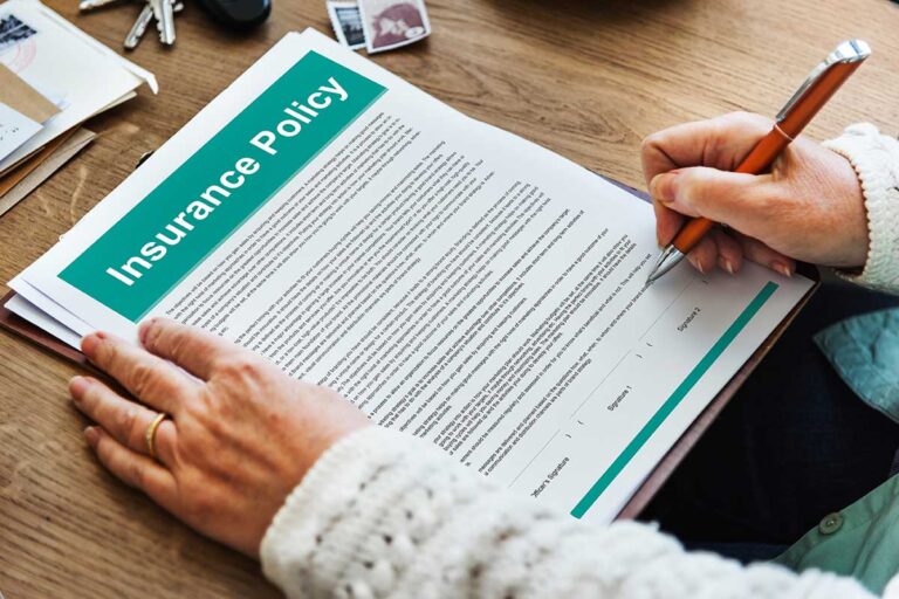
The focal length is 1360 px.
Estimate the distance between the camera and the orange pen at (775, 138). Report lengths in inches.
23
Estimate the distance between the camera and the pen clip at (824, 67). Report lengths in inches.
22
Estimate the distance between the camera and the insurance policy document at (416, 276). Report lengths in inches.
23
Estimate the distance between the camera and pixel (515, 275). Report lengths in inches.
24
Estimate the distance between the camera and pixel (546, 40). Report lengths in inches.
26
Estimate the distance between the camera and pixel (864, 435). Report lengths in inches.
26
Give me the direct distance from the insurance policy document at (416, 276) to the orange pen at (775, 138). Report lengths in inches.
6
